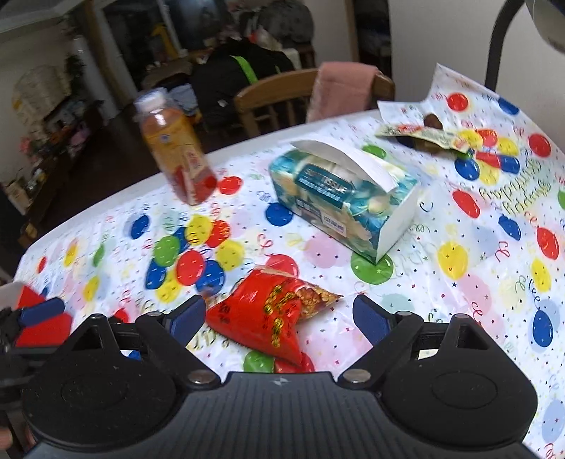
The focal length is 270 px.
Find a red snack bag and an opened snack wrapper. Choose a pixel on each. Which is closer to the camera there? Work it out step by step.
Red snack bag: pixel (272, 311), depth ≈ 20.8 cm
Opened snack wrapper: pixel (424, 132), depth ≈ 35.3 cm
Depths: 20.8 < 35.3
Closer: red snack bag
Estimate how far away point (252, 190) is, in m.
0.389
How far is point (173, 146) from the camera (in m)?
0.321
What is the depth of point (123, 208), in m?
0.447
